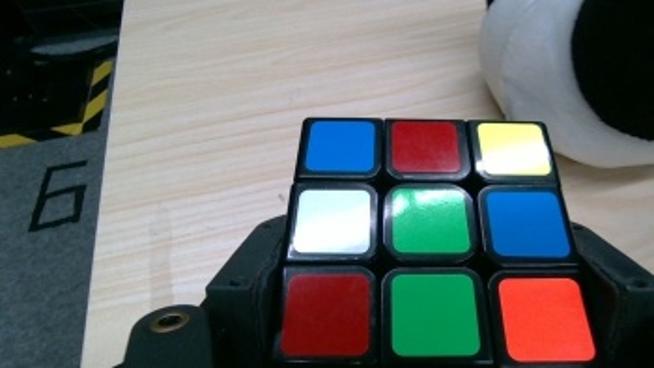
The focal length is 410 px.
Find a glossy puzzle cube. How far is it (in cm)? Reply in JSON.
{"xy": [436, 322], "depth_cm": 6.4}
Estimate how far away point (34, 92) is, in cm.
117.9
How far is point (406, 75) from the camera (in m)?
0.268
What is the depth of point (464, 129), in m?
0.082
